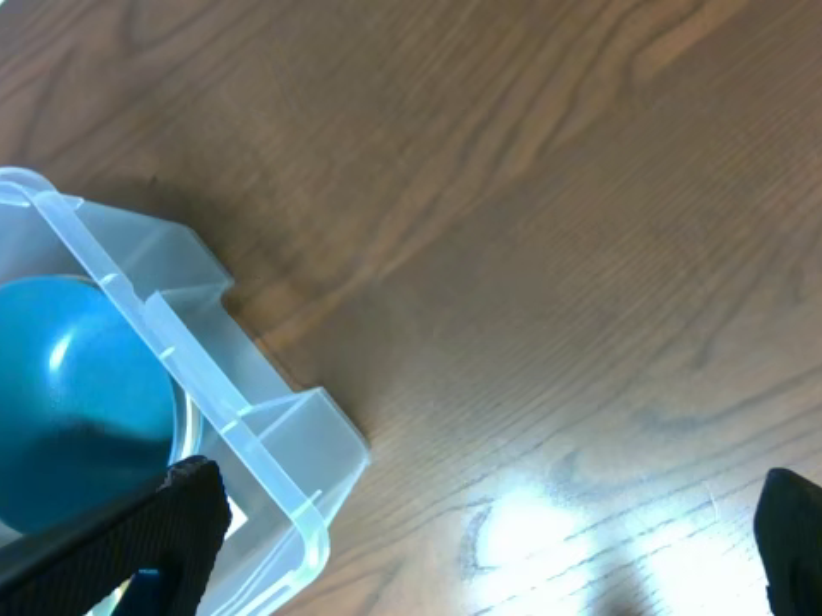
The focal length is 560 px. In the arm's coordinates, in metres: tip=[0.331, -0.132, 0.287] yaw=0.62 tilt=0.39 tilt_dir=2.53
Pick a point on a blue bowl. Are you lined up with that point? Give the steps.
Blue bowl: pixel (55, 382)
Going straight down, the gripper lands at: (543, 332)
Gap right in the picture ≈ -0.355 m
Gap up in the picture ≈ -0.043 m
Picture right, in the arm's axes = (cos(yaw), sin(yaw)) = (cos(0.62), sin(0.62)) = (0.814, 0.581)
Picture up, in the arm's axes = (-sin(yaw), cos(yaw)) = (-0.581, 0.814)
Move = gap right × picture right + gap up × picture up = -0.355 × (0.814, 0.581) + (-0.043) × (-0.581, 0.814) = (-0.264, -0.241) m
New position = tip + move = (0.331, -0.132) + (-0.264, -0.241) = (0.067, -0.373) m
Length of the move = √((-0.264)² + (-0.241)²) = 0.357 m
Lined up (within 0.02 m)? 0.357 ≥ 0.02, so no
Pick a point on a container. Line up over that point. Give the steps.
Container: pixel (21, 231)
Going straight down, the gripper lands at: (543, 332)
Gap right in the picture ≈ -0.307 m
Gap up in the picture ≈ 0.063 m
Picture right, in the arm's axes = (cos(yaw), sin(yaw)) = (cos(0.62), sin(0.62)) = (0.814, 0.581)
Picture up, in the arm's axes = (-sin(yaw), cos(yaw)) = (-0.581, 0.814)
Move = gap right × picture right + gap up × picture up = -0.307 × (0.814, 0.581) + 0.063 × (-0.581, 0.814) = (-0.287, -0.127) m
New position = tip + move = (0.331, -0.132) + (-0.287, -0.127) = (0.044, -0.259) m
Length of the move = √((-0.287)² + (-0.127)²) = 0.314 m
Lined up before moving (within 0.02 m)? 0.314 ≥ 0.02, so no
